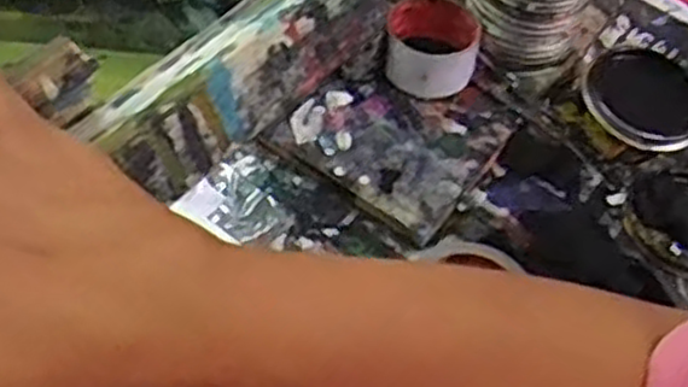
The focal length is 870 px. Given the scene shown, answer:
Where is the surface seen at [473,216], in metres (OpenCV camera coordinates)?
(0.102, 0.017, 0.684)

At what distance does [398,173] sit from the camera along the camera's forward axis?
2.280 ft

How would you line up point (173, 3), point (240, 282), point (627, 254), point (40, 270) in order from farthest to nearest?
point (627, 254), point (173, 3), point (240, 282), point (40, 270)

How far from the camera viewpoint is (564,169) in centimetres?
71.7

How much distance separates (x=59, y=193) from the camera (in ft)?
0.878

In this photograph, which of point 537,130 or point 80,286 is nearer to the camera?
point 80,286

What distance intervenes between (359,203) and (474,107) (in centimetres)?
13.8

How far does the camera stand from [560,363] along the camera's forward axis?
1.133ft

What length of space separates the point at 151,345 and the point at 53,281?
0.115 feet

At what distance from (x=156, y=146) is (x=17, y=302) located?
0.083 m

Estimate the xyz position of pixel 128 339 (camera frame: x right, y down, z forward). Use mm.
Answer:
(-64, 43, 267)

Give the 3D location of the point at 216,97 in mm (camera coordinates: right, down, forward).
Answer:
(-48, -37, 333)

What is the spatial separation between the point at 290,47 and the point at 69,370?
0.157 meters

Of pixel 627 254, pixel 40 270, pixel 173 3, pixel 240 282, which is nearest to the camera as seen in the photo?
pixel 40 270

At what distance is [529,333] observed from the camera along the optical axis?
34.2 centimetres

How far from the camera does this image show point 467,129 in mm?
727

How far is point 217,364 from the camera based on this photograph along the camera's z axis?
0.928 feet

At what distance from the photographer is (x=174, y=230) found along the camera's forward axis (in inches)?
11.29

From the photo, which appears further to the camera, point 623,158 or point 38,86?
point 623,158

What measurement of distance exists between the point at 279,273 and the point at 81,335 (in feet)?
0.224

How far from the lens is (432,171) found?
0.698 meters

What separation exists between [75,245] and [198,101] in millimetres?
84

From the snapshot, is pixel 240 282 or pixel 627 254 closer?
pixel 240 282
